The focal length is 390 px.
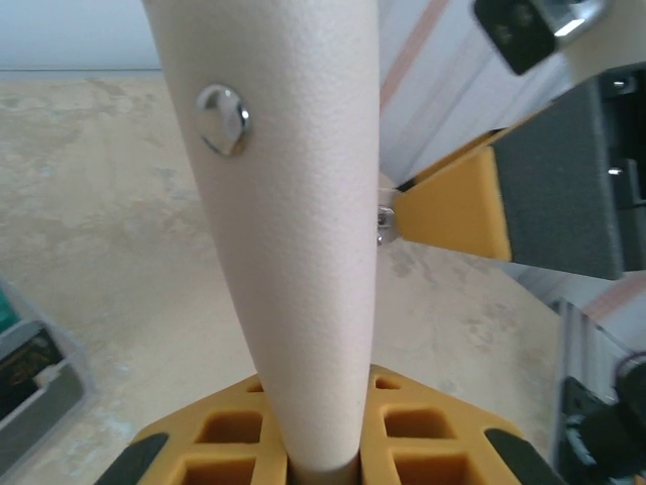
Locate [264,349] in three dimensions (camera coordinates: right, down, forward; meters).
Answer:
(-0.007, 0.013, 0.049)

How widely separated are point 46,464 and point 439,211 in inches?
10.21

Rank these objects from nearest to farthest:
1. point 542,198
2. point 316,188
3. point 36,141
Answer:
point 316,188 → point 542,198 → point 36,141

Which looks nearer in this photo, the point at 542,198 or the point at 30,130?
the point at 542,198

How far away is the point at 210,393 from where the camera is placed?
11.67 inches

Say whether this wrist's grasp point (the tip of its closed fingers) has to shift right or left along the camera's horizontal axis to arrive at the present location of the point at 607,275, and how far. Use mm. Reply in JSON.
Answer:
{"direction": "right", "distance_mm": 84}

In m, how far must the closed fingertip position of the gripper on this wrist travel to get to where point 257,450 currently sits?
0.036

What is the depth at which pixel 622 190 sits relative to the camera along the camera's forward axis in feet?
0.383

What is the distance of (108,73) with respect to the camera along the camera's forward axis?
54.2 cm

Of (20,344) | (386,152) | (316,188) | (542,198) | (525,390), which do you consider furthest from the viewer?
(386,152)

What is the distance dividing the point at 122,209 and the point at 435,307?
0.377 metres

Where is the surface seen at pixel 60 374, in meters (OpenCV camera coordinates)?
(-0.153, 0.079, 0.230)

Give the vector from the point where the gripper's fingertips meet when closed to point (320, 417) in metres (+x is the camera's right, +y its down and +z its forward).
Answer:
(-0.001, -0.011, -0.043)

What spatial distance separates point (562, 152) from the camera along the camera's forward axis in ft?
0.372

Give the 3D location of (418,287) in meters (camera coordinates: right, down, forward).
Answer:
(0.130, 0.062, 0.513)

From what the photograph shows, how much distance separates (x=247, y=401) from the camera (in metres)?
0.072

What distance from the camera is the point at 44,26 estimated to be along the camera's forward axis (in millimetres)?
525

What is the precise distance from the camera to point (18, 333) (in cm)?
21.9

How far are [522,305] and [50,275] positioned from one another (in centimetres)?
60.9

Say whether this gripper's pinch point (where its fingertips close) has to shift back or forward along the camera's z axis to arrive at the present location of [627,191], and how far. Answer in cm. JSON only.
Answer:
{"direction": "forward", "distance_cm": 2.4}

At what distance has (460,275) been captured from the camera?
0.583m

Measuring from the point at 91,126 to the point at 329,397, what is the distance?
50.0cm

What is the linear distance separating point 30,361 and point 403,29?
70.6 cm

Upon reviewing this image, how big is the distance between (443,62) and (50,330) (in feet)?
2.208

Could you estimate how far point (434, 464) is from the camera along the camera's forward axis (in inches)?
2.26

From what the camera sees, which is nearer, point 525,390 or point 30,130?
point 30,130
